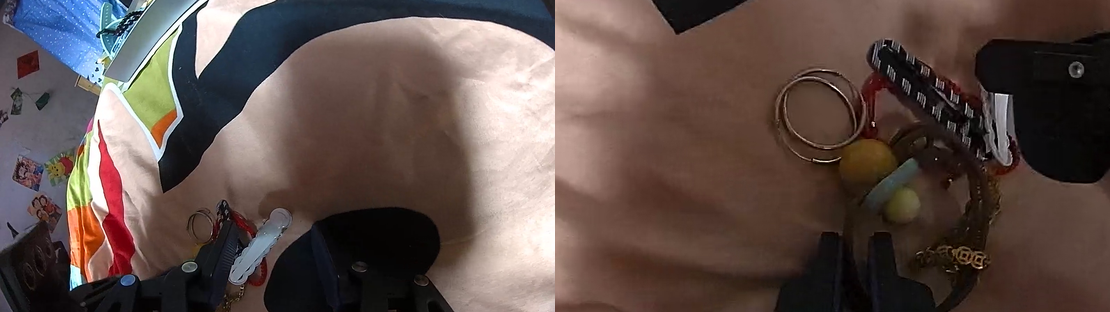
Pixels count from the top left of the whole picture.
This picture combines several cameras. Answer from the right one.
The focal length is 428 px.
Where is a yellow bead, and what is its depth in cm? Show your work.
Location: (868, 161)
Edges: (841, 177), (890, 148)
Apparent size = sqrt((890 - 841)^2 + (177 - 148)^2) = 57 px
Real size ≈ 1.7 cm
Depth = focal length * real size / apparent size = 428 * 1.7 / 57 = 12.8 cm
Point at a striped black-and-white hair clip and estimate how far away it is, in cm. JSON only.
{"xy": [920, 84], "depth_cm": 14.6}
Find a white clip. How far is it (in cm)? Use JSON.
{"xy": [1000, 113], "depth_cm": 14.4}
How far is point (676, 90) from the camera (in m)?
0.118
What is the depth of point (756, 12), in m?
0.133
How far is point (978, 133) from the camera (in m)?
0.144
